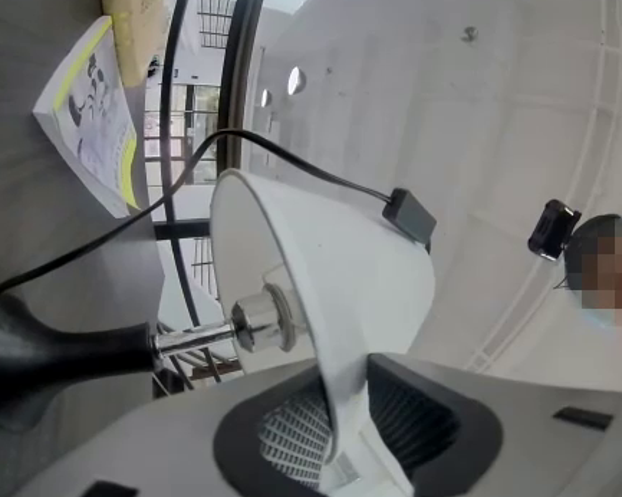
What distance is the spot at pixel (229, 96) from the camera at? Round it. 58 centimeters.
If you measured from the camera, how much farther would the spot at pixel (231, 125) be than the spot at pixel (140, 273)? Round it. Roughly 17 centimeters farther from the camera.
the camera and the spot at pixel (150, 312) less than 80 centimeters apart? Yes.
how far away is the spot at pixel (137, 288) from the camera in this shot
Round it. It's roughly 41 centimeters from the lens.
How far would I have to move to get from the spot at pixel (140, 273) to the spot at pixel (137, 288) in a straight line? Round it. I'd say 5 centimeters.
